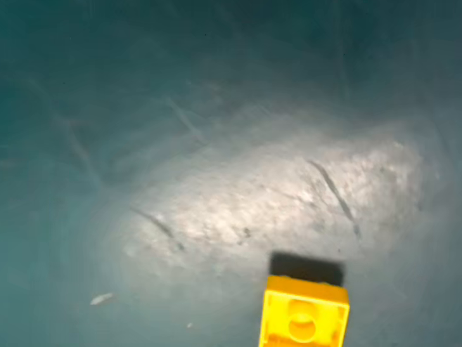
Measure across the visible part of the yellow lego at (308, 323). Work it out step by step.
Real span ≈ 3.2 cm
Edge pixels: (262, 315), (345, 331)
Span in pixels = √((345 - 262)² + (331 - 315)²) = 85 px
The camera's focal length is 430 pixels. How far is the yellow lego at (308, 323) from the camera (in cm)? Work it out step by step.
Depth = focal length · real span / span in pixels = 430 · 3.2 / 85 = 16.2 cm
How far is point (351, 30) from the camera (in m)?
0.14
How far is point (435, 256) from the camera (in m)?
0.16
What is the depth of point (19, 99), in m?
0.17
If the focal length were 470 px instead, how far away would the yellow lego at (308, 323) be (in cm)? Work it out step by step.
Depth = focal length · real span / span in pixels = 470 · 3.2 / 85 = 17.7 cm
